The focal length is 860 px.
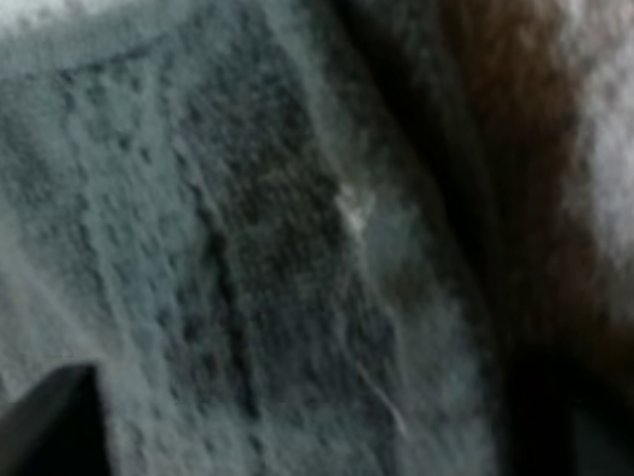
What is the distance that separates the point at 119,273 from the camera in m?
0.145

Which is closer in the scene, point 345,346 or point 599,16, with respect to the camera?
point 599,16

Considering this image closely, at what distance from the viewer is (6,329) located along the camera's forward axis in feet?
0.609

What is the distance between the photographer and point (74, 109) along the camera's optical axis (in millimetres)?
140

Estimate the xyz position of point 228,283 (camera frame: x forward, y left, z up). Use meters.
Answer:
(0.129, 0.013, -0.007)

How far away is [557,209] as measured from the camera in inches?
4.22

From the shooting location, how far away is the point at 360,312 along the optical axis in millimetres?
120

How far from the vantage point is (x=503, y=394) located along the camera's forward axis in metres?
0.113

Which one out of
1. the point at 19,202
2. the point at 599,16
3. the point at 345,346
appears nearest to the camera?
the point at 599,16

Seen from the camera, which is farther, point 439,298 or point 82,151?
point 82,151

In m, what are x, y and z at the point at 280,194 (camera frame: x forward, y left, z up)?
(0.119, 0.005, 0.006)

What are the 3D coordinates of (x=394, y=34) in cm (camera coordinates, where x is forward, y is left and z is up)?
(10.5, -0.9, 2.5)

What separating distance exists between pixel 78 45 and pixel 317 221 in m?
0.051

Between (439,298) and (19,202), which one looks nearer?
(439,298)

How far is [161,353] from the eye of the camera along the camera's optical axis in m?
0.144

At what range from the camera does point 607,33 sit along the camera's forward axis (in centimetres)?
9.4

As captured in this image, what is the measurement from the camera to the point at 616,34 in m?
0.094

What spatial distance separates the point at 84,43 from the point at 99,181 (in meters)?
0.022

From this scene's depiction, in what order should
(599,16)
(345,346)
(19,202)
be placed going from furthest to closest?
(19,202)
(345,346)
(599,16)

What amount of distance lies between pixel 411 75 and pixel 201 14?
0.031 meters

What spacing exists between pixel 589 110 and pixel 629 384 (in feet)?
0.117

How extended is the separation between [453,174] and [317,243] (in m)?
0.022

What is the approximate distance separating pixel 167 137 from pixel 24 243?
0.051 metres
